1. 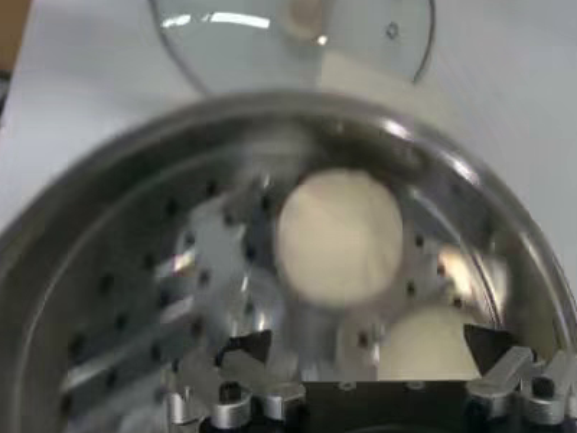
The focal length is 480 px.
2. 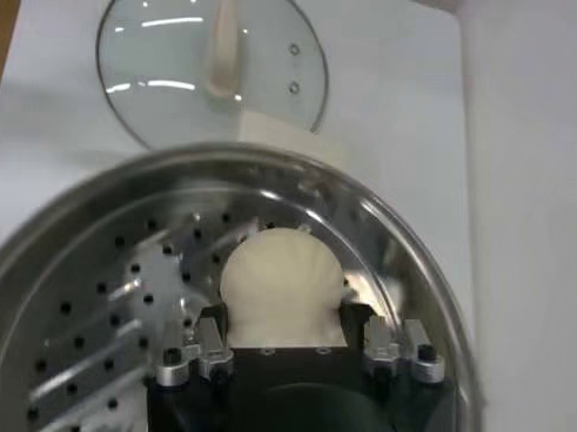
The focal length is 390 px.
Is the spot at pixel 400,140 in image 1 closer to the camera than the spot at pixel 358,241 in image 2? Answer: yes
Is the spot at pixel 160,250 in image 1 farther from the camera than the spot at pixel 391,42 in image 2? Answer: no
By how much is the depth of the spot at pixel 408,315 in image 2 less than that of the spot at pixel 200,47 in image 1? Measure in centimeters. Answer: 18.4 cm
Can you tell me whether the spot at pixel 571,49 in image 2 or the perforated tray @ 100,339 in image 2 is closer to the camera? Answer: the perforated tray @ 100,339 in image 2
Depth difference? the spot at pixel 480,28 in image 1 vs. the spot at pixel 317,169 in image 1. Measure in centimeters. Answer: around 21.3 cm
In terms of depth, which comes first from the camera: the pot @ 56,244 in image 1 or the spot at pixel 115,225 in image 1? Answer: the pot @ 56,244 in image 1
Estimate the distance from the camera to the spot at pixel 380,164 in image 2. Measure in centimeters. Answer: around 52.0 cm
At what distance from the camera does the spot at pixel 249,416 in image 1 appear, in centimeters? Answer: around 14.7 cm
